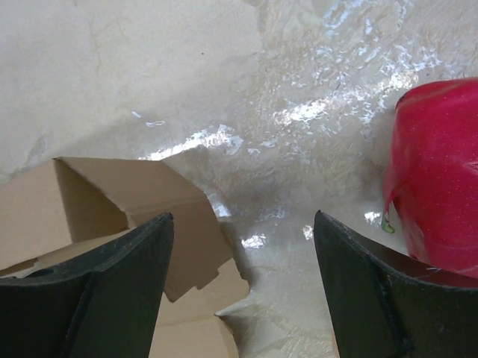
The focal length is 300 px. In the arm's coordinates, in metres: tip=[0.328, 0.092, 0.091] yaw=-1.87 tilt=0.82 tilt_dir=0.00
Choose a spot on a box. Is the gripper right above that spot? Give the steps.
Box: at (77, 203)
Going straight down, the gripper lands at: (274, 197)
Offset right in the picture ≈ -0.089 m
Offset up in the picture ≈ 0.006 m (measured in the arm's xy plane; from this camera angle, the point appears below the landing spot)
Picture right, in the arm's axes = (cos(yaw), sin(yaw)) = (cos(-1.87), sin(-1.87)) = (-0.295, -0.956)
Picture up, in the arm's axes = (-sin(yaw), cos(yaw)) = (0.956, -0.295)
Move = offset right * picture right + offset up * picture up = -0.089 * (-0.295, -0.956) + 0.006 * (0.956, -0.295) = (0.032, 0.083) m
Goal = tip + move = (0.328, 0.092) + (0.032, 0.083) = (0.360, 0.175) m
Distance to move = sqrt(0.032^2 + 0.083^2) = 0.089 m
Lined up (within 0.02 m)? 0.089 >= 0.02, so no
